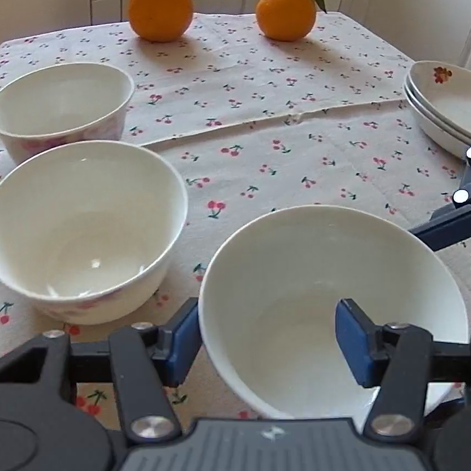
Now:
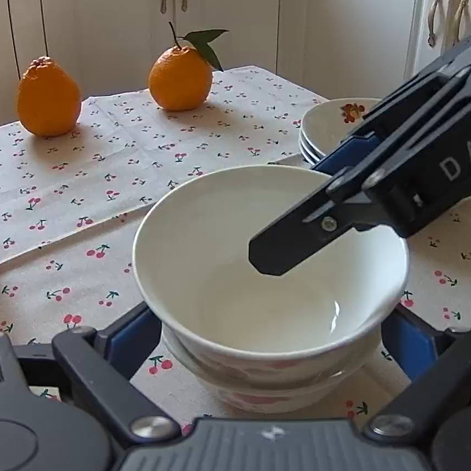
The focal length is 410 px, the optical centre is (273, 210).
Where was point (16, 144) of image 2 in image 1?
[120, 43]
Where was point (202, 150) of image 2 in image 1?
[310, 80]
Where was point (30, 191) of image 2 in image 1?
[148, 88]
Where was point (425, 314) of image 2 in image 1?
out of view
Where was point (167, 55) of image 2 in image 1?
out of view
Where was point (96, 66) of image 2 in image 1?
out of view
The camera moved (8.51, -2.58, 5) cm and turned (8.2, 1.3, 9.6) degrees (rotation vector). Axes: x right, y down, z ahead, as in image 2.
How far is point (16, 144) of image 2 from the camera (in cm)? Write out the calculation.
In image 1: (120, 43)
Lens distortion: too large to triangulate
Depth by eye ≈ 41.8 cm
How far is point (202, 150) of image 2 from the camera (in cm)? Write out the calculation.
In image 1: (310, 80)
Lens distortion: too large to triangulate
Depth by eye ≈ 41.4 cm
